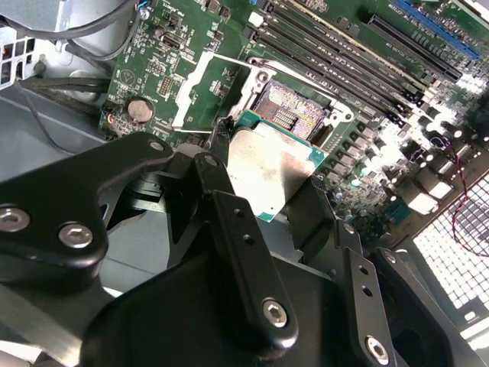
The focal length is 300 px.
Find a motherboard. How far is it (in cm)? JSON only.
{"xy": [369, 87], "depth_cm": 24.4}
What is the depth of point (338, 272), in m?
0.10
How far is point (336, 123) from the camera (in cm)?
25.9
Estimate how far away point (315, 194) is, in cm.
14.1
